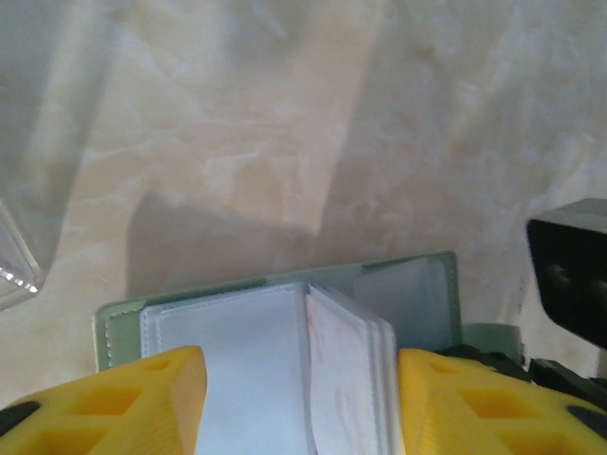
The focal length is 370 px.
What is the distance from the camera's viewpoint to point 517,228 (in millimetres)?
219

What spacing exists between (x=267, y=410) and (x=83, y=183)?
0.10 metres

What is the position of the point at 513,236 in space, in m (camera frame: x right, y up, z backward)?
(0.127, -0.003, -0.217)

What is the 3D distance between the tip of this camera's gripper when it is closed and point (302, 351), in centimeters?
4.9

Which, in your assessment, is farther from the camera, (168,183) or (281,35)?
(281,35)

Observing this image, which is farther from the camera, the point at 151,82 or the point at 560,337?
the point at 560,337

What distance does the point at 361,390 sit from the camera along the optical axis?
9.6 cm

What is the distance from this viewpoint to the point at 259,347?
135 millimetres

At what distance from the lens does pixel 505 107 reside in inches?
8.50

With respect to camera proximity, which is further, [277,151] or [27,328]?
[277,151]

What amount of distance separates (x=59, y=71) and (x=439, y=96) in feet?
0.55

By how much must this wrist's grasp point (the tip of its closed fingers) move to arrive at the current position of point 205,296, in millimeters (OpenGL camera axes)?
(-33, 11, -38)

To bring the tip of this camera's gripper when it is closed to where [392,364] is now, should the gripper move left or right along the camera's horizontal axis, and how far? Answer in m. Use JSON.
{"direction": "right", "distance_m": 0.023}

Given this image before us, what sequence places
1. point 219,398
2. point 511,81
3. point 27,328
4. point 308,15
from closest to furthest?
1. point 27,328
2. point 219,398
3. point 308,15
4. point 511,81

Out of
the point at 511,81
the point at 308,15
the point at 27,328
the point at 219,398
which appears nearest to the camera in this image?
the point at 27,328

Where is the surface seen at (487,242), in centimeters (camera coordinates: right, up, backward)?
(10.6, -0.6, -20.6)

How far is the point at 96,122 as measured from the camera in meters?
0.12

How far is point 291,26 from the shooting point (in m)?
0.15

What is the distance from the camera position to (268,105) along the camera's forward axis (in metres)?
0.14

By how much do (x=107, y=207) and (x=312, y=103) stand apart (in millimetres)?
88

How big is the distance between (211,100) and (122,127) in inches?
1.26

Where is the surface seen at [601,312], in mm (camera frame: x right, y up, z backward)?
(95, -26, -115)

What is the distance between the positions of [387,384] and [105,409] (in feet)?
0.20

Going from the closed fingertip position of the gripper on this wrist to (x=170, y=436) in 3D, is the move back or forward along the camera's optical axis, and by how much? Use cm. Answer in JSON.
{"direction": "back", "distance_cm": 2.3}

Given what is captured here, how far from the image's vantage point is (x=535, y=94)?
0.755 ft

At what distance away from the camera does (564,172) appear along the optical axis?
0.803 feet
